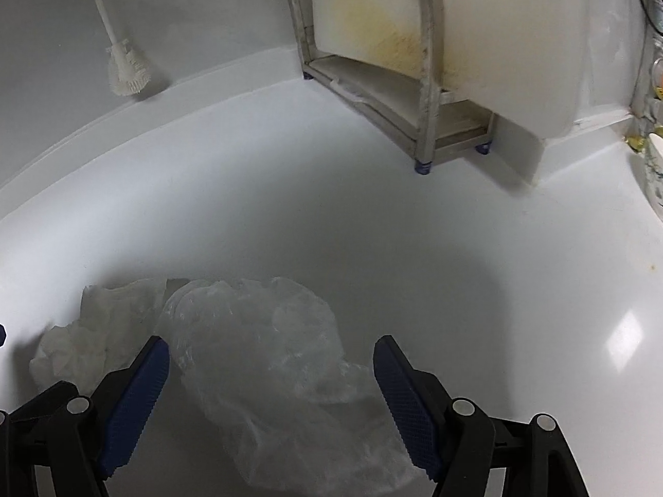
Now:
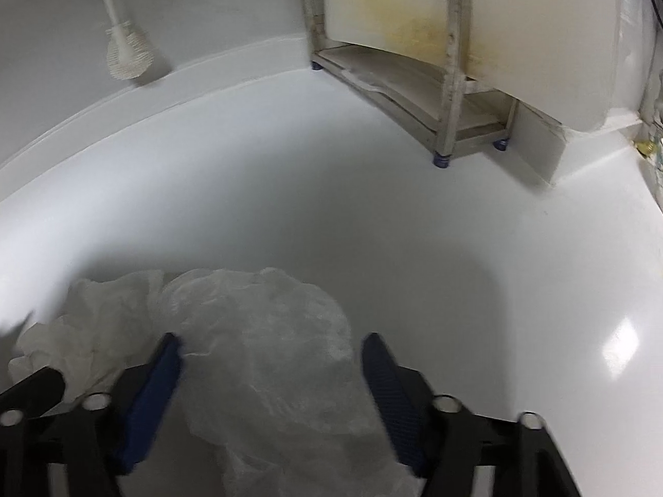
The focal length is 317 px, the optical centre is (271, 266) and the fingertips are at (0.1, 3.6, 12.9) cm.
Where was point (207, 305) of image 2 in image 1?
[207, 310]
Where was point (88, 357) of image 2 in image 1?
[102, 355]
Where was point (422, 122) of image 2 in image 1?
[403, 132]
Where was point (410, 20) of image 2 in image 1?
[391, 33]
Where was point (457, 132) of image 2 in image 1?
[436, 140]
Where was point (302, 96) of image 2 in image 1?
[294, 107]
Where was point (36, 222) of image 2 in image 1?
[49, 231]
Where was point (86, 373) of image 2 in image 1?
[100, 369]
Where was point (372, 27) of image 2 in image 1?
[357, 39]
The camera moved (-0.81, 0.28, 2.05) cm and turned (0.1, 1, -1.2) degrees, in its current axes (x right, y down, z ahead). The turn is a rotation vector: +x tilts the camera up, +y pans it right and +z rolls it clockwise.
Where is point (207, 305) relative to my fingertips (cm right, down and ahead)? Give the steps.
In image 1: (207, 310)
Lens distortion: small
Corrected for the turn = (207, 310) rotated by (-0.1, -1, 1.2) degrees = (200, 309)
Parallax in x = 200 - 207 = -7 px, too small to triangulate
Estimated depth ~ 12.3 cm
Right of the camera = (x - centre x) * depth / focal length = (207 - 271) * 12.3 / 317 = -2.5 cm
Down from the camera = (y - centre y) * depth / focal length = (305 - 266) * 12.3 / 317 = 1.5 cm
From the fingertips = (right, down, depth) - fingertips = (-2.5, 1.5, 12.3) - (0.1, 3.6, 12.9) = (-2.6, -2.1, -0.6) cm
Between the fingers? no
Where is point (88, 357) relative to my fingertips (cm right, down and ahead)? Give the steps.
In image 1: (102, 355)
Lens distortion: too large to triangulate
Estimated depth ~ 13.2 cm
Right of the camera ~ -9.0 cm
Down from the camera ~ 4.5 cm
From the fingertips = (right, down, depth) - fingertips = (-9.0, 4.5, 13.2) - (0.1, 3.6, 12.9) = (-9.1, 0.9, 0.3) cm
Between the fingers? no
